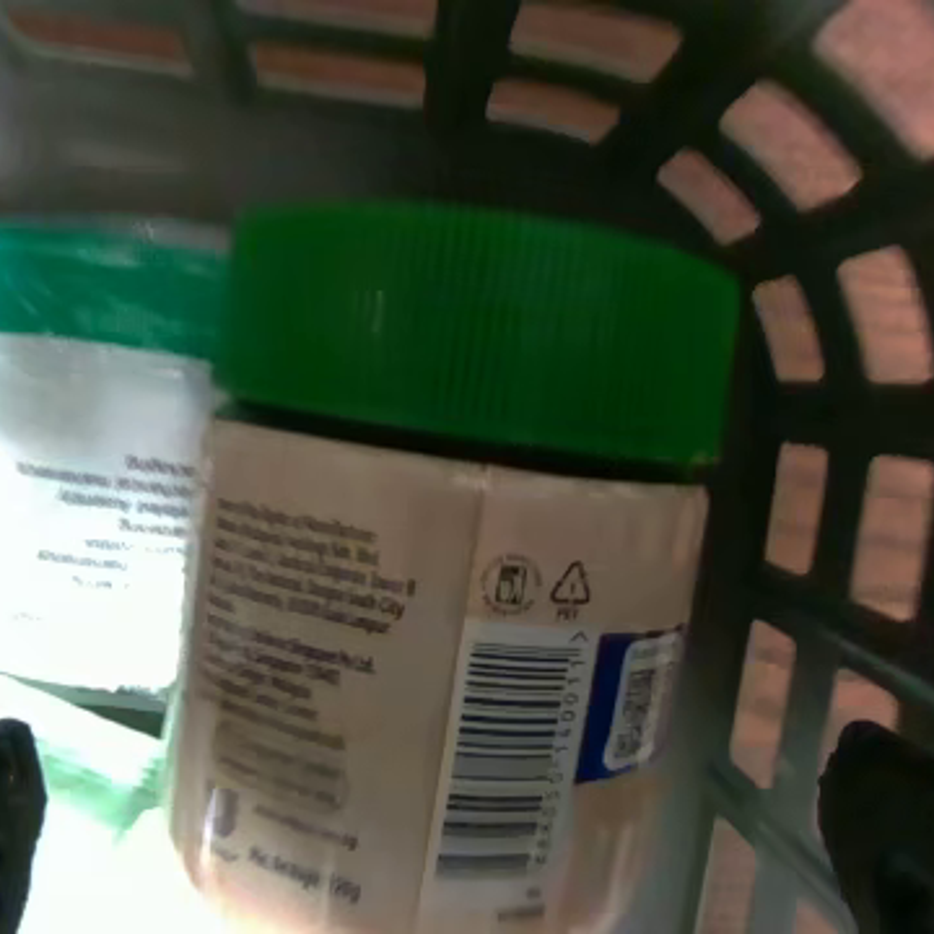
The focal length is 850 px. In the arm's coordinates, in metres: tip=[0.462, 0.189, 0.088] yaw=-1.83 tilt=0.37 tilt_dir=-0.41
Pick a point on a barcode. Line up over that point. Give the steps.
Barcode: pixel (486, 753)
Going straight down, the gripper lands at: (420, 766)
Error right in the image ≈ 0.006 m
Error up in the image ≈ 0.006 m
Image right, in the arm's axes = (cos(yaw), sin(yaw)) = (cos(-1.83), sin(-1.83)) = (-0.256, -0.967)
Image up, in the arm's axes = (-sin(yaw), cos(yaw)) = (0.967, -0.256)
Move = error right * image right + error up * image up = 0.006 * (-0.256, -0.967) + 0.006 * (0.967, -0.256) = (0.004, -0.007) m
Target = tip + move = (0.462, 0.189) + (0.004, -0.007) = (0.466, 0.182) m
Length of the move = sqrt(0.004^2 + (-0.007)^2) = 0.008 m
Lined up to begin with (within 0.02 m)? 0.008 < 0.02, so yes
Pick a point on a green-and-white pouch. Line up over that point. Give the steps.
Green-and-white pouch: pixel (50, 494)
Going straight down, the gripper lands at: (420, 766)
Error right in the image ≈ -0.059 m
Error up in the image ≈ 0.025 m
Image right, in the arm's axes = (cos(yaw), sin(yaw)) = (cos(-1.83), sin(-1.83)) = (-0.256, -0.967)
Image up, in the arm's axes = (-sin(yaw), cos(yaw)) = (0.967, -0.256)
Move = error right * image right + error up * image up = -0.059 * (-0.256, -0.967) + 0.025 * (0.967, -0.256) = (0.039, 0.051) m
Target = tip + move = (0.462, 0.189) + (0.039, 0.051) = (0.501, 0.240) m
Length of the move = sqrt(0.039^2 + 0.051^2) = 0.064 m
Lined up to begin with (within 0.02 m)? 0.064 >= 0.02, so no
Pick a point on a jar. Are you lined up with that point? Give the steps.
Jar: pixel (463, 598)
Going straight down, the gripper lands at: (420, 766)
Error right in the image ≈ 0.004 m
Error up in the image ≈ 0.022 m
Image right, in the arm's axes = (cos(yaw), sin(yaw)) = (cos(-1.83), sin(-1.83)) = (-0.256, -0.967)
Image up, in the arm's axes = (-sin(yaw), cos(yaw)) = (0.967, -0.256)
Move = error right * image right + error up * image up = 0.004 * (-0.256, -0.967) + 0.022 * (0.967, -0.256) = (0.020, -0.009) m
Target = tip + move = (0.462, 0.189) + (0.020, -0.009) = (0.482, 0.180) m
Length of the move = sqrt(0.020^2 + (-0.009)^2) = 0.022 m
Lined up (within 0.02 m)? 0.022 >= 0.02, so no
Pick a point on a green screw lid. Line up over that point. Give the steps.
Green screw lid: pixel (476, 328)
Going straight down, the gripper lands at: (420, 766)
Error right in the image ≈ 0.004 m
Error up in the image ≈ 0.048 m
Image right, in the arm's axes = (cos(yaw), sin(yaw)) = (cos(-1.83), sin(-1.83)) = (-0.256, -0.967)
Image up, in the arm's axes = (-sin(yaw), cos(yaw)) = (0.967, -0.256)
Move = error right * image right + error up * image up = 0.004 * (-0.256, -0.967) + 0.048 * (0.967, -0.256) = (0.045, -0.016) m
Target = tip + move = (0.462, 0.189) + (0.045, -0.016) = (0.507, 0.173) m
Length of the move = sqrt(0.045^2 + (-0.016)^2) = 0.048 m
Lined up to begin with (within 0.02 m)? 0.048 >= 0.02, so no
